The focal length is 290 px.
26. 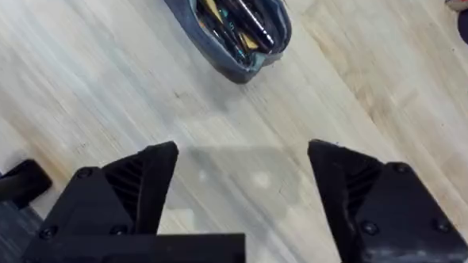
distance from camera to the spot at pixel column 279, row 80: 42 centimeters.
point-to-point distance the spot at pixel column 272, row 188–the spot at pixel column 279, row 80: 16 centimeters.
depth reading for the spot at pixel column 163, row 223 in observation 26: 41 centimeters.
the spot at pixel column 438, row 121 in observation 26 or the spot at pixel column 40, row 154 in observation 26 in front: The spot at pixel column 40, row 154 in observation 26.
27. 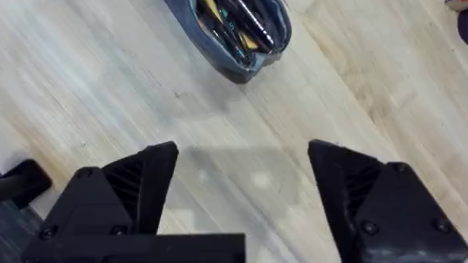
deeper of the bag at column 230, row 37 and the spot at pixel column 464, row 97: The spot at pixel column 464, row 97.
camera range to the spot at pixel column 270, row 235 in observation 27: 43 centimeters.
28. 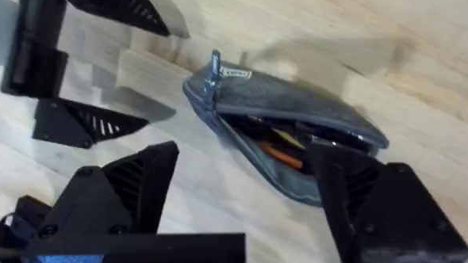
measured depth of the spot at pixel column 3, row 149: 46 centimeters.
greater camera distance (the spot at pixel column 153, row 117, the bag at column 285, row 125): The spot at pixel column 153, row 117.
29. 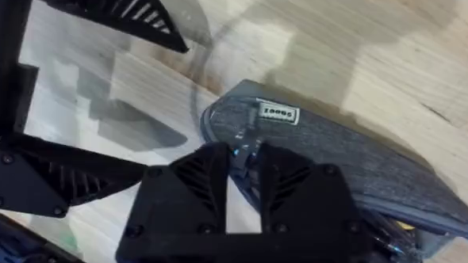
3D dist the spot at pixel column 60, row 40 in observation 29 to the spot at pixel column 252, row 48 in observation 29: 20 centimeters.
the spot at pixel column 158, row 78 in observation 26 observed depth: 40 centimeters.
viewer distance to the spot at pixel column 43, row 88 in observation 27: 38 centimeters.
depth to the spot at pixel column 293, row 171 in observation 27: 43 centimeters.
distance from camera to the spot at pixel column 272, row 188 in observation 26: 43 centimeters.
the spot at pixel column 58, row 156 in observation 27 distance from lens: 39 centimeters.
